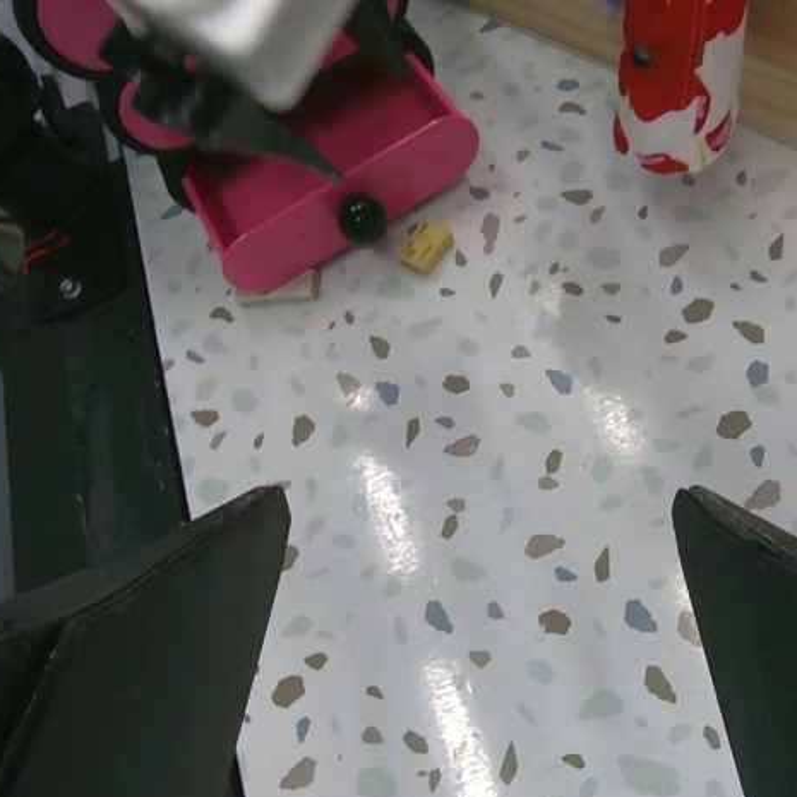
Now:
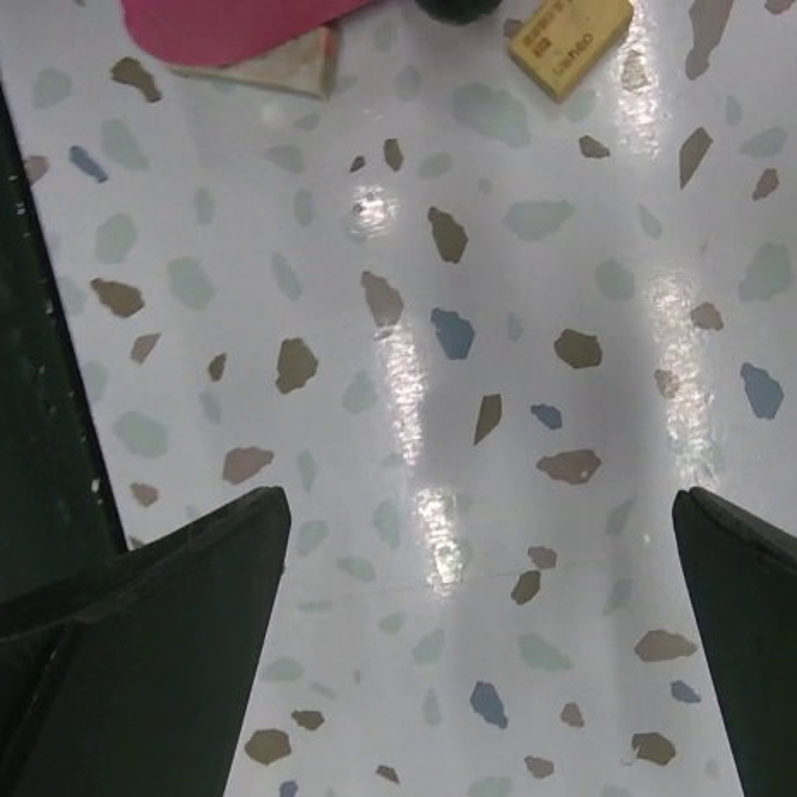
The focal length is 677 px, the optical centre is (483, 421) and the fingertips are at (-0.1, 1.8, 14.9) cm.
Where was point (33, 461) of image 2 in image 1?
[146, 519]
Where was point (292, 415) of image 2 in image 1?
[301, 457]
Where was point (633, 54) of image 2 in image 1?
[458, 251]
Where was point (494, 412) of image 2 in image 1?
[415, 427]
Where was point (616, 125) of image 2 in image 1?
[456, 280]
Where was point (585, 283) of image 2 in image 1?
[454, 351]
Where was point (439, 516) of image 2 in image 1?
[391, 495]
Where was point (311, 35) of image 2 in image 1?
[305, 272]
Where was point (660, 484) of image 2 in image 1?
[516, 444]
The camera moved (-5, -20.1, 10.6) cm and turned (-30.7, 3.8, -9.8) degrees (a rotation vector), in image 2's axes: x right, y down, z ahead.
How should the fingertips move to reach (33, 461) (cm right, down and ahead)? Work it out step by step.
In image 1: (146, 519)
Lens distortion: small
Corrected for the turn = (146, 519) rotated by (30.7, -3.8, 9.8) degrees = (71, 64)
Shift in y = 64 − 461 = -397 px
Pixels from centre = 64 − 421 = -357 px
Depth = (focal length × move down − pixels from centre × move ahead) / shift = (677 × (-20.1) − (-357) × 10.6) / (-397) = (-13607.7 − (-3784.2)) / (-397) = -9823.5 / (-397) = 24.7 cm
Right of the camera ≈ -16.7 cm
Down from the camera ≈ 1.5 cm
From the fingertips = (right, down, depth) − fingertips = (-16.7, 1.5, 24.7) − (-0.1, 1.8, 14.9) = (-16.6, -0.3, 9.8) cm
Between the fingers? no
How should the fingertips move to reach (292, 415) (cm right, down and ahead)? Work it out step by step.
In image 1: (301, 457)
Lens distortion: small
Corrected for the turn = (301, 457) rotated by (30.7, -3.8, 9.8) degrees = (252, 20)
Shift in y = 20 − 415 = -395 px
Pixels from centre = 20 − 421 = -401 px
Depth = (focal length × move down − pixels from centre × move ahead) / shift = (677 × (-20.1) − (-401) × 10.6) / (-395) = (-13607.7 − (-4250.6)) / (-395) = -9357.1 / (-395) = 23.7 cm
Right of the camera = (x − centre x) × depth / focal length = (292 − 483) × 23.7 / 677 = -6.7 cm
Down from the camera = (y − centre y) × depth / focal length = (415 − 421) × 23.7 / 677 = -0.2 cm
From the fingertips = (right, down, depth) − fingertips = (-6.7, -0.2, 23.7) − (-0.1, 1.8, 14.9) = (-6.6, -2.0, 8.8) cm
Between the fingers? no
